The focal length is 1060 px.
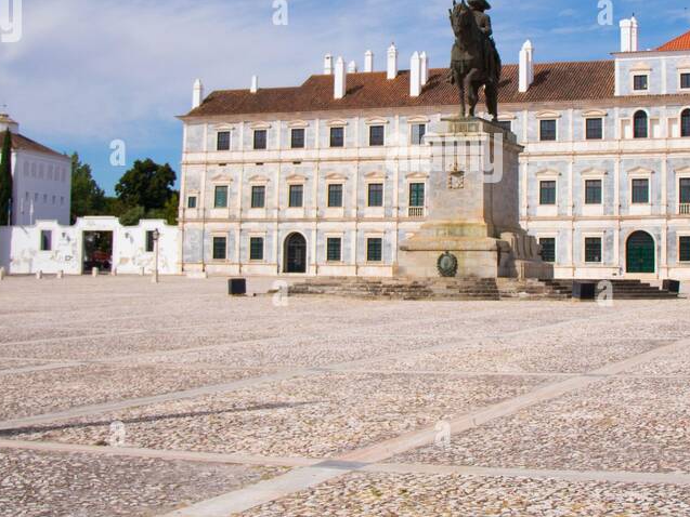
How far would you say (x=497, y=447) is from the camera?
247 inches

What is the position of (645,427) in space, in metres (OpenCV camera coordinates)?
(1.97, 1.12, 6.87)

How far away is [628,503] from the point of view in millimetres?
4807

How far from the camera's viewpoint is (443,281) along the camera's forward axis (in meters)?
26.1

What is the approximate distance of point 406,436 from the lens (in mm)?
6711

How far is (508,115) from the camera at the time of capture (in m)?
57.6

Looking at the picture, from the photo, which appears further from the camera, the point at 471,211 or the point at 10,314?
the point at 471,211

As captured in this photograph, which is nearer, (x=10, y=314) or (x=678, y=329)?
(x=678, y=329)

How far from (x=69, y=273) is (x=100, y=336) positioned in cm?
5900

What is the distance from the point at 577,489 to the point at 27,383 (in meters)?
6.11

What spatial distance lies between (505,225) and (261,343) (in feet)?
50.7

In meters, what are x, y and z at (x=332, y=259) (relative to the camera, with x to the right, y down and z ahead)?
(-0.71, 0.01, 61.58)

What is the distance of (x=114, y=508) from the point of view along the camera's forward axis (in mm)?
4968

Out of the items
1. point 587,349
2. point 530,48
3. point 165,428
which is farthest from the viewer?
point 530,48

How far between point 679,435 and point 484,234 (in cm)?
2035

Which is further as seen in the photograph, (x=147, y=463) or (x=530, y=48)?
(x=530, y=48)

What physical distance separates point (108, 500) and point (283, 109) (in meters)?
59.3

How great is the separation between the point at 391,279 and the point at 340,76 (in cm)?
3737

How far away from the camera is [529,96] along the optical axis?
57.6 meters

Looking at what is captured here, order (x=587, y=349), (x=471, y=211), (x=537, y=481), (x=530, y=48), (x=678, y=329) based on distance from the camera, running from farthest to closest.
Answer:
(x=530, y=48), (x=471, y=211), (x=678, y=329), (x=587, y=349), (x=537, y=481)

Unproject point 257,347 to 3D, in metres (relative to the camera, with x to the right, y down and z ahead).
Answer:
(-1.07, 1.09, 13.26)

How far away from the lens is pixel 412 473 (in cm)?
557

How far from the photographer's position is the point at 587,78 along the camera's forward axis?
189 feet
